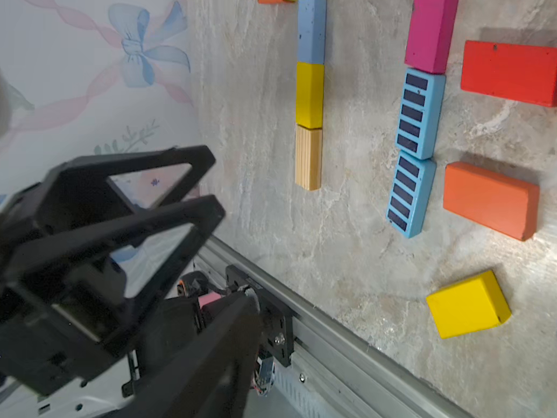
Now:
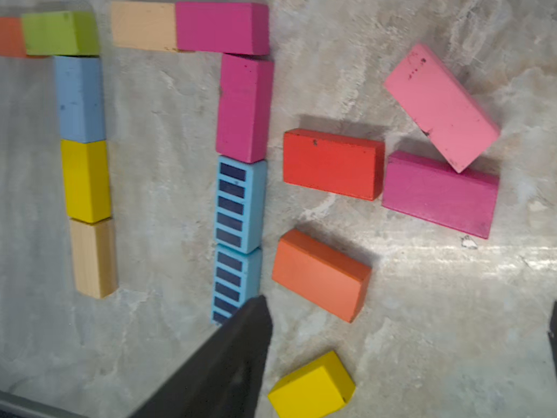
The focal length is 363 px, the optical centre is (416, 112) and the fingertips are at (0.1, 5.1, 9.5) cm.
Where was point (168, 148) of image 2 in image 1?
[367, 69]
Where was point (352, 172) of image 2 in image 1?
[532, 79]
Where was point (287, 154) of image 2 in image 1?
[466, 63]
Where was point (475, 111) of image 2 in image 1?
out of view
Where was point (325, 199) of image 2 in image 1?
[498, 112]
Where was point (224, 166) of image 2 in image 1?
[410, 77]
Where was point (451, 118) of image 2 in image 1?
out of view
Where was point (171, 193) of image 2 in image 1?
[365, 108]
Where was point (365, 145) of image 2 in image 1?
[548, 49]
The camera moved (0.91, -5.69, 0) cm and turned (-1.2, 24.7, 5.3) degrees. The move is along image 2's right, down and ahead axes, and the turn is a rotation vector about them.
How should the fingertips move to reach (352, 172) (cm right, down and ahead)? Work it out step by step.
In image 1: (532, 79)
Lens distortion: small
With the camera's turn undone = (532, 79) rotated by (1.2, -24.7, -5.3) degrees = (368, 70)
Disparity in y = 70 − 172 = -102 px
Pixels from centre = 70 − 112 = -42 px
Depth = (focal length × move down − pixels from centre × move ahead) / disparity = (363 × (-5.69) − (-42) × 0) / (-102) = (-2065.47 − 0) / (-102) = -2065.47 / (-102) = 20.2 cm
Right of the camera ≈ -3.6 cm
Down from the camera ≈ 3.1 cm
From the fingertips = (right, down, depth) − fingertips = (-3.6, 3.1, 20.2) − (0.1, 5.1, 9.5) = (-3.7, -2.0, 10.7) cm
Between the fingers? no
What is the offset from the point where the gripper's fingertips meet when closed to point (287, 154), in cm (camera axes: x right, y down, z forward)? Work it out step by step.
In image 1: (466, 63)
Lens distortion: small
With the camera's turn undone = (466, 63) rotated by (1.2, -24.7, -5.3) degrees = (301, 56)
Disparity in y = 56 − 154 = -98 px
Pixels from centre = 56 − 112 = -56 px
Depth = (focal length × move down − pixels from centre × move ahead) / disparity = (363 × (-5.69) − (-56) × 0) / (-98) = (-2065.47 − 0) / (-98) = -2065.47 / (-98) = 21.1 cm
Right of the camera = (x − centre x) × depth / focal length = (287 − 416) × 21.1 / 363 = -7.5 cm
Down from the camera = (y − centre y) × depth / focal length = (154 − 112) × 21.1 / 363 = 2.4 cm
From the fingertips = (right, down, depth) − fingertips = (-7.5, 2.4, 21.1) − (0.1, 5.1, 9.5) = (-7.6, -2.7, 11.6) cm
Between the fingers? no
